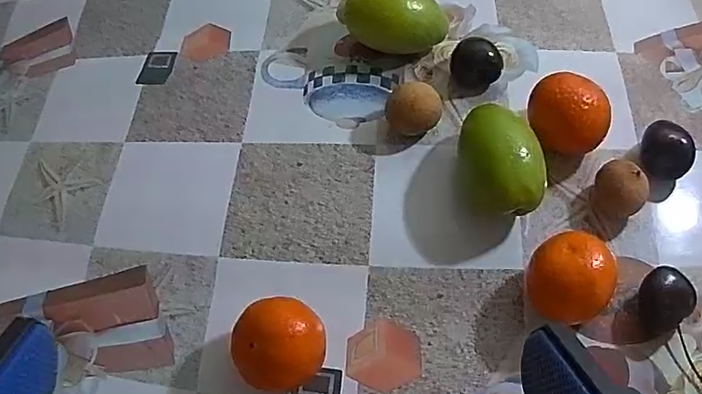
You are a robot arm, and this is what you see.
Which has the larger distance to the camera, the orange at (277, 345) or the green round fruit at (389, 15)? the green round fruit
